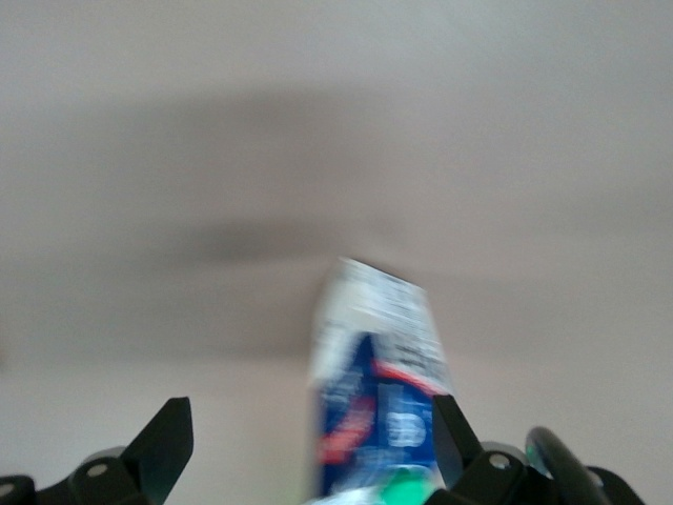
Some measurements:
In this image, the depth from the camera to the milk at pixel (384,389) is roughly 253 mm.
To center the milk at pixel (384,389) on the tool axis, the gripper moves 40 mm right and 35 mm down.
